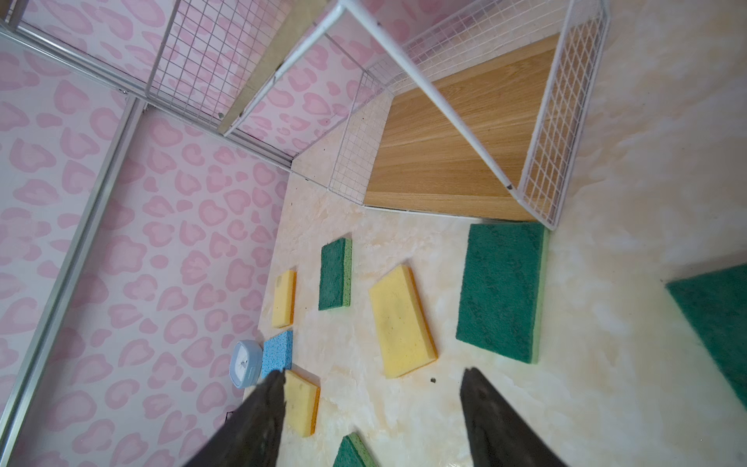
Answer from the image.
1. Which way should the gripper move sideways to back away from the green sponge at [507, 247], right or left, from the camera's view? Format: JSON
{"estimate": "left"}
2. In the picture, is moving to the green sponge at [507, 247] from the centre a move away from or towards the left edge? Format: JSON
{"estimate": "away from"}
